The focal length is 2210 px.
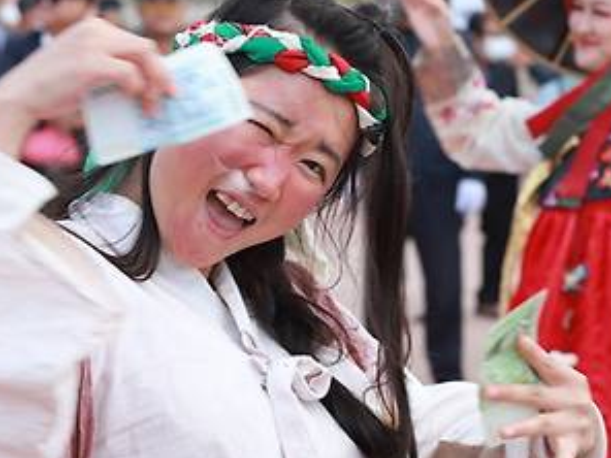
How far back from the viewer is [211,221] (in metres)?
2.31

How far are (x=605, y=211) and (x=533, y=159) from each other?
1.09 ft

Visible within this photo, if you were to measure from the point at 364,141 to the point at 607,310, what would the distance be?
7.52ft

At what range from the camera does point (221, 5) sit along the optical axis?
8.53 feet

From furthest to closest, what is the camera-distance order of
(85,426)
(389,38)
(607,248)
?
(607,248) > (389,38) > (85,426)

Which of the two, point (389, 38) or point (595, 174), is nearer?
point (389, 38)

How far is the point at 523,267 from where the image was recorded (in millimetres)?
4969

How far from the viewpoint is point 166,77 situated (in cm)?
195

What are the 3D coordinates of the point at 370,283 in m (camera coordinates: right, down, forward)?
(0.08, 0.07, 2.66)

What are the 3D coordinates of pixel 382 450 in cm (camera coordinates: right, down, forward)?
(9, 25, 247)

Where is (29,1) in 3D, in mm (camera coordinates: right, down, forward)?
(-1229, -1017, 9835)

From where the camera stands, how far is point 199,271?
241 cm

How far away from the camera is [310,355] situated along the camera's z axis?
8.32 ft

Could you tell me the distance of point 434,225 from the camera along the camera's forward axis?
8.83m

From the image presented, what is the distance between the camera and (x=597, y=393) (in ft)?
15.1

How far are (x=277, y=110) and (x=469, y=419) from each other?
50cm

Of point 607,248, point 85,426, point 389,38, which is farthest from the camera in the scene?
point 607,248

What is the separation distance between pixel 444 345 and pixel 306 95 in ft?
20.4

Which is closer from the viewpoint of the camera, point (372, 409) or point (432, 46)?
point (372, 409)

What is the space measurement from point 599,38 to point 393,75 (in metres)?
2.41

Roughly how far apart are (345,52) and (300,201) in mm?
241

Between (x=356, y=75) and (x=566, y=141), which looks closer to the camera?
(x=356, y=75)

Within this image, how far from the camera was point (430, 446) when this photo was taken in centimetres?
261
